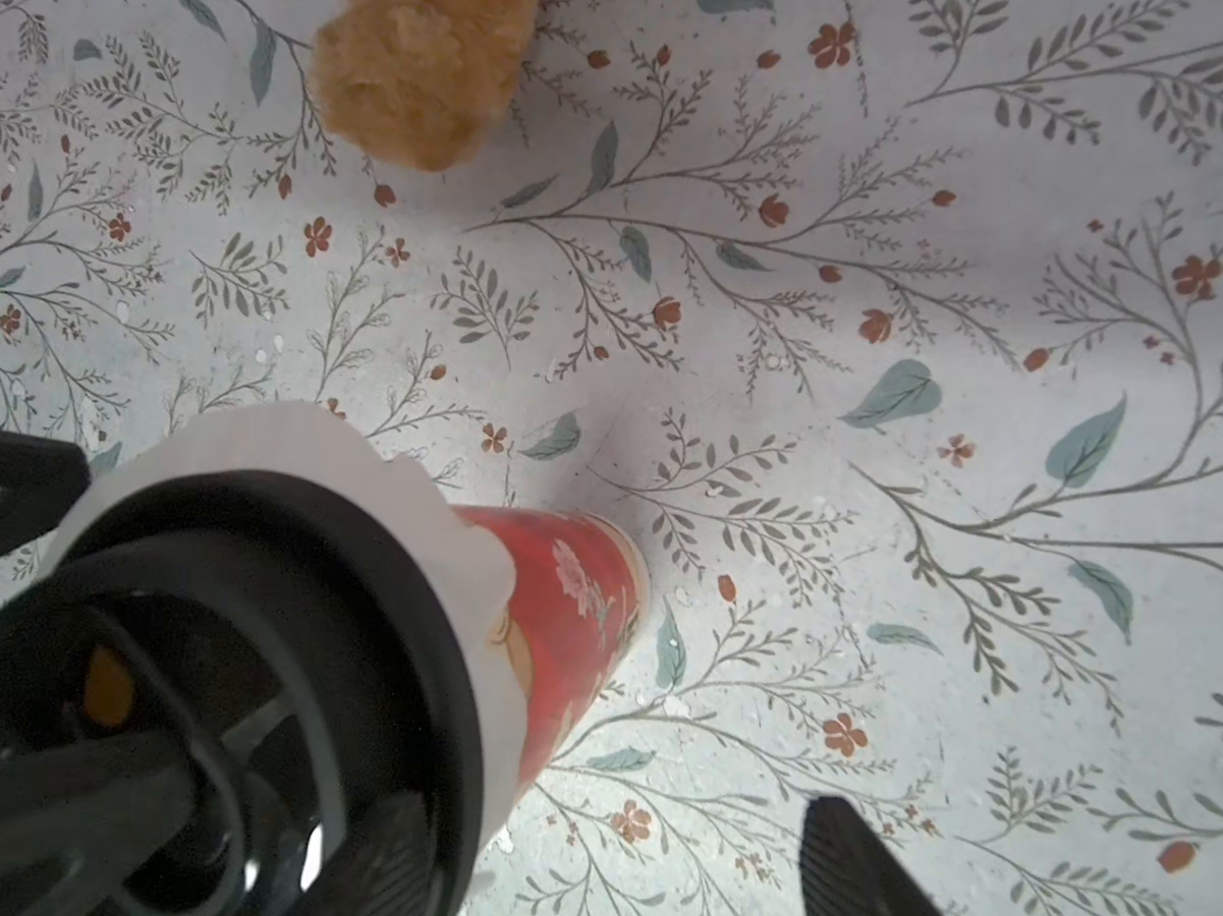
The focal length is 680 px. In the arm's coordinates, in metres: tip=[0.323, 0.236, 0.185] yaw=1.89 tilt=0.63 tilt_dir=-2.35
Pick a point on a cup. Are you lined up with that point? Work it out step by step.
Cup: at (571, 613)
Where the gripper would land if lowered vertically: (758, 636)
Gap right in the picture: about -0.040 m
Gap up in the picture: about 0.017 m
Picture right, in the arm's axes = (cos(yaw), sin(yaw)) = (cos(1.89), sin(1.89)) = (-0.314, 0.949)
Picture up, in the arm's axes = (-sin(yaw), cos(yaw)) = (-0.949, -0.314)
Move = gap right * picture right + gap up * picture up = -0.040 * (-0.314, 0.949) + 0.017 * (-0.949, -0.314) = (-0.004, -0.043) m
New position = tip + move = (0.323, 0.236) + (-0.004, -0.043) = (0.319, 0.193) m
Distance to move = sqrt((-0.004)^2 + (-0.043)^2) = 0.043 m
Lined up (within 0.02 m)? 0.043 >= 0.02, so no
